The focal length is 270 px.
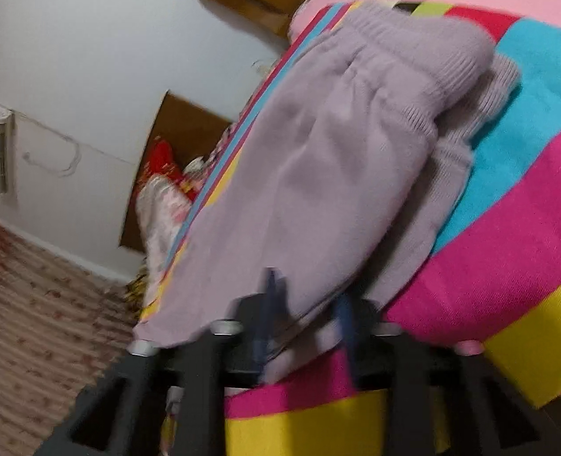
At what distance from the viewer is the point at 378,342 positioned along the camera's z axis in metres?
0.07

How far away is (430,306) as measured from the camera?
9.7cm

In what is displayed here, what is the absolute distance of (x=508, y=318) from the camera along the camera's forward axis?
0.221 ft

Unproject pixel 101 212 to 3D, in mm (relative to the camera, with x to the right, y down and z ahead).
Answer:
(-1535, -102, 1975)

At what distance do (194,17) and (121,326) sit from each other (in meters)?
2.48

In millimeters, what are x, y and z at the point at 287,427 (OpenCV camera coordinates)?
(1, 131, 145)

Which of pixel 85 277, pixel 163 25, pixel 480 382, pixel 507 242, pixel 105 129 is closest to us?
pixel 480 382

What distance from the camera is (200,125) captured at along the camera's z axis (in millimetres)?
1614

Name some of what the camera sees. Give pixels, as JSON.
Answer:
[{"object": "pants", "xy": [315, 164]}]

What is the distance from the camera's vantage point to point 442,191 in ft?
0.32

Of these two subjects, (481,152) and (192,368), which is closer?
(192,368)

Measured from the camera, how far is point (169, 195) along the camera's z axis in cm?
140.7

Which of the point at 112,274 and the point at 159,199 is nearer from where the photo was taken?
the point at 159,199

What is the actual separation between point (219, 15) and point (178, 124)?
725mm

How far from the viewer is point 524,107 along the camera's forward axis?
2.86 inches

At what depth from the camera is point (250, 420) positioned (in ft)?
0.59

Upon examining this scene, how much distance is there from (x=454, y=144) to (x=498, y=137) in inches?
0.89
